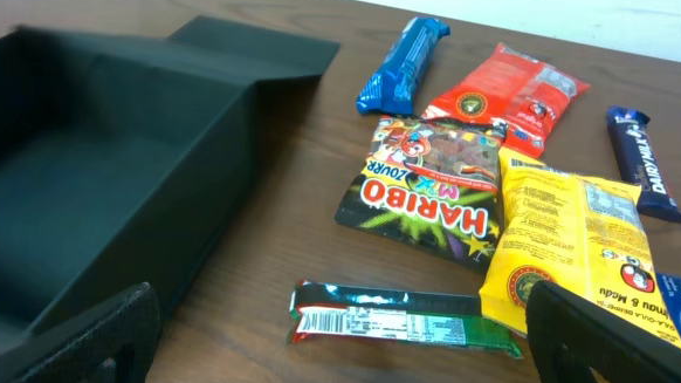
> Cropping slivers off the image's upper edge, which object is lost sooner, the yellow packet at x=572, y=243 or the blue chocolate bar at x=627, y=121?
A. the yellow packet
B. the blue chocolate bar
B
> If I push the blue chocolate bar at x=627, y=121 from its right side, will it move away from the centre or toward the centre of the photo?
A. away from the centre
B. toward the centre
B
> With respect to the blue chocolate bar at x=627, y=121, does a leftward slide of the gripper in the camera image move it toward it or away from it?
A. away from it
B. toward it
A
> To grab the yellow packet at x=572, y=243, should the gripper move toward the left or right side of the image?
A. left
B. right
B
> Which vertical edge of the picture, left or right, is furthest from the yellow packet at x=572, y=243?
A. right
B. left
B
